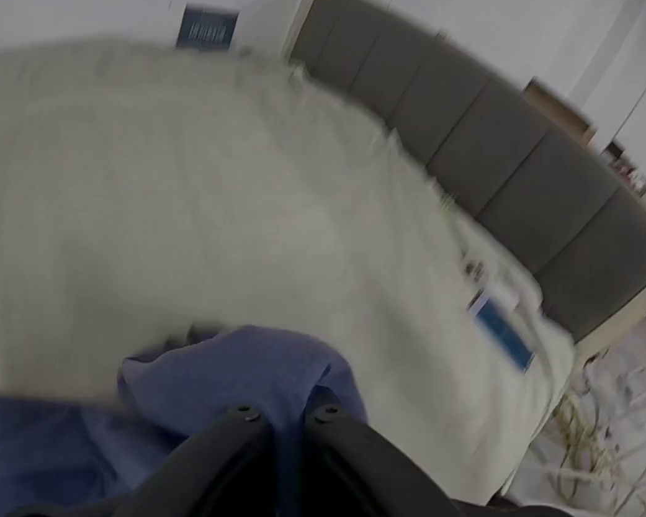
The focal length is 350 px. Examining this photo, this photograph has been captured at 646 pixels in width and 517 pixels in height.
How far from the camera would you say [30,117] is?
380mm

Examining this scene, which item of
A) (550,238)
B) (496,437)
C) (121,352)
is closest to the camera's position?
(121,352)

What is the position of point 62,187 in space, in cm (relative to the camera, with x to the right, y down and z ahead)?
(-31.3, -8.3, 34.2)

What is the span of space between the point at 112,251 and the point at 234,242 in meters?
0.144

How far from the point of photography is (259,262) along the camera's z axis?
407 mm

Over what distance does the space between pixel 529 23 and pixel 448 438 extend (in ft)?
8.429

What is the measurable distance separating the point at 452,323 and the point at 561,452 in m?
1.284

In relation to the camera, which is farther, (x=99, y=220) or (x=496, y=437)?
(x=496, y=437)

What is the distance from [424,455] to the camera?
1.128ft

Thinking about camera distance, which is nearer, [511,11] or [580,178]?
[580,178]

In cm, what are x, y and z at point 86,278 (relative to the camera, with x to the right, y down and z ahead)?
(-23.3, 2.4, 29.6)

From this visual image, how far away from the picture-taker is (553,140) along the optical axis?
1.733 feet

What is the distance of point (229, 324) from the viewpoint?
1.127 feet

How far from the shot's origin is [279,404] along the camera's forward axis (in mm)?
101

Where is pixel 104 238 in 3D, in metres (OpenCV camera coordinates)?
(-0.236, -0.020, 0.332)

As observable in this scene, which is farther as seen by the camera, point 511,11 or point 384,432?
point 511,11

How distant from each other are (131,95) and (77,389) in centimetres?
50.0

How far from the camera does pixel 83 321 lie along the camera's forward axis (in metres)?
0.271

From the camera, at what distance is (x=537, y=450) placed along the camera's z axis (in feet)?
3.702

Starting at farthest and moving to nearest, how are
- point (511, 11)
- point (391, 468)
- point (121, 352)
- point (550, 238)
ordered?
point (511, 11) > point (550, 238) > point (121, 352) > point (391, 468)

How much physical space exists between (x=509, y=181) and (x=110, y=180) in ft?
2.195

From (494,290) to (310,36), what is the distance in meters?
0.855

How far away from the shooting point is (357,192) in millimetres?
574
